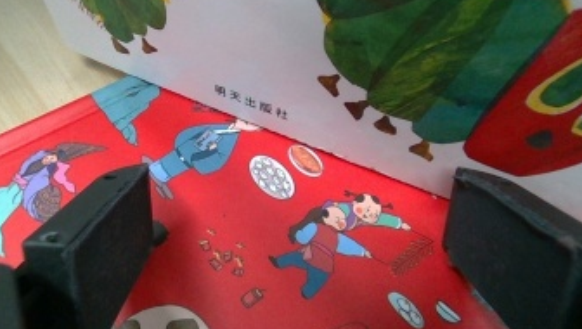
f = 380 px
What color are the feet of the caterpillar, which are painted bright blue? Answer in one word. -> Brown
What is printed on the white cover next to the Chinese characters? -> A green caterpillar with brown feet
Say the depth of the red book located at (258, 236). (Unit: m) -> 0.102 meters
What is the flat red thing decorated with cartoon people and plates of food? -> It looks like a book with an illustrated red cover.
